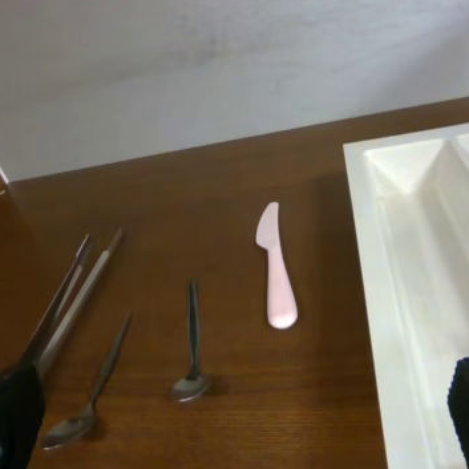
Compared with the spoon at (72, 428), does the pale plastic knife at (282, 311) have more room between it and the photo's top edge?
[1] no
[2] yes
1
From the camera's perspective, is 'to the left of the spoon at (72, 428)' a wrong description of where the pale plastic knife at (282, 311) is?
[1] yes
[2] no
1
